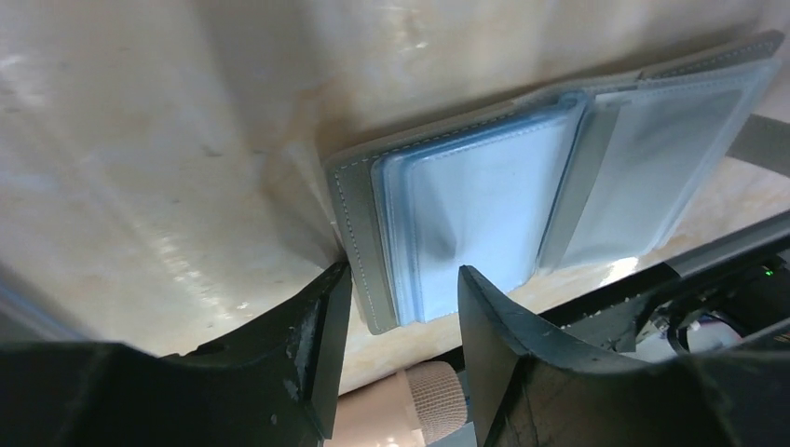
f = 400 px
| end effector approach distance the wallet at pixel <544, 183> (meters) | 0.021 |
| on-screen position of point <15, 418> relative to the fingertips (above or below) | below |
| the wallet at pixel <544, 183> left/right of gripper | right |
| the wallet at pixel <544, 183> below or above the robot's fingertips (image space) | above |
